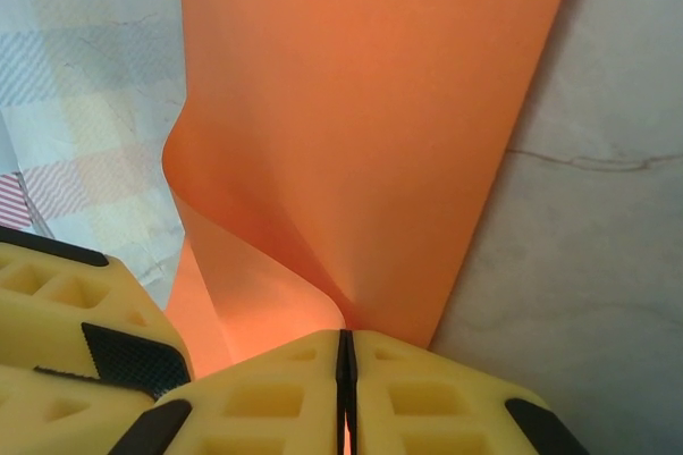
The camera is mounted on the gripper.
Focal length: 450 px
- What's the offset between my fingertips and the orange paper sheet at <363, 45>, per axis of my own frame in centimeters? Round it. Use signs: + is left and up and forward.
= (+0, +6, +1)
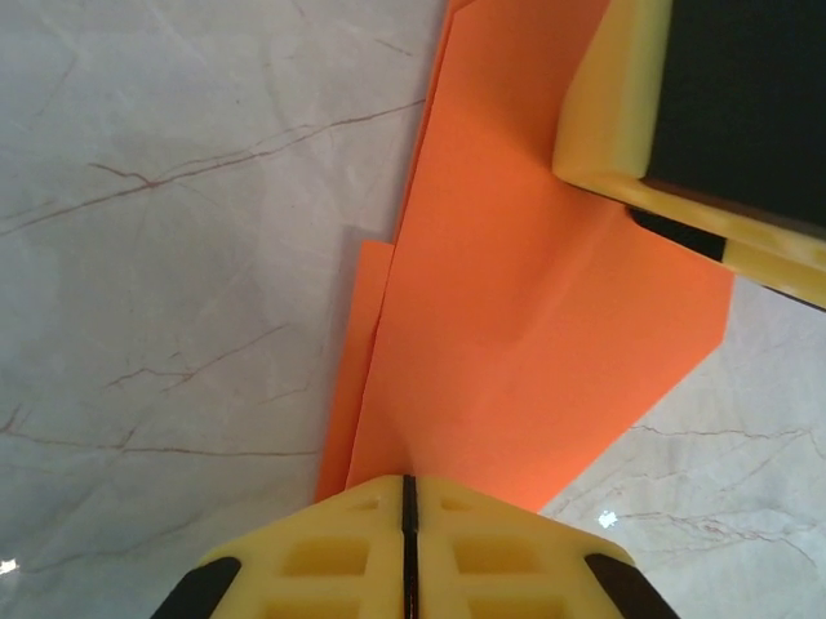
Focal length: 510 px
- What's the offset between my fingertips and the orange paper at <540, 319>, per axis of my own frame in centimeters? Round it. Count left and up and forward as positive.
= (-3, +3, +2)
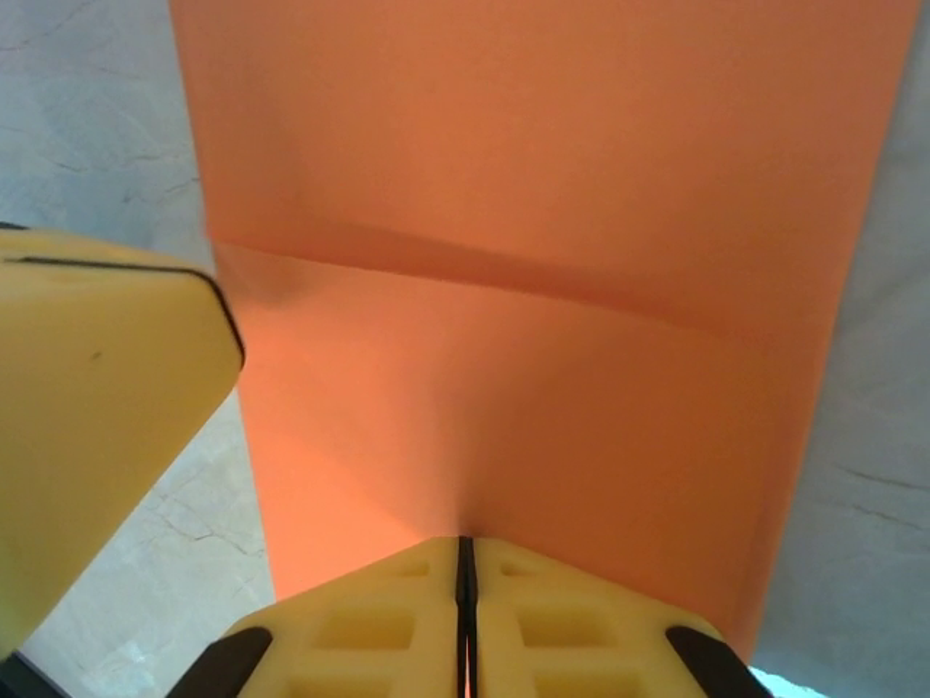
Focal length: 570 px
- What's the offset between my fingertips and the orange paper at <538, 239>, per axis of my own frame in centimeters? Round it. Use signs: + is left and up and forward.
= (-1, +5, +0)
